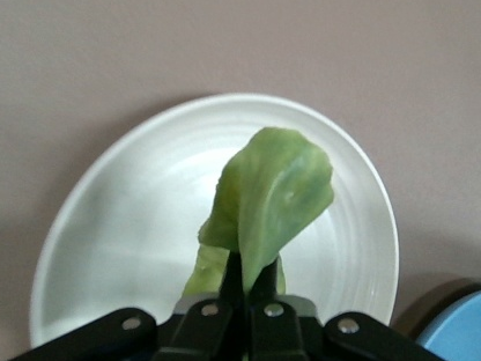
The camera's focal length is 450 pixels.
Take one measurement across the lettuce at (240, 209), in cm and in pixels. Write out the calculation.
True span ≈ 3.0 cm
Opposite edges: (216, 186), (281, 248)
Apparent span = √((281 - 216)² + (248 - 186)²) = 90 px
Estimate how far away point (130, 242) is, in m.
0.218
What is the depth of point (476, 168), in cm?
33.3
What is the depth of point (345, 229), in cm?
27.1
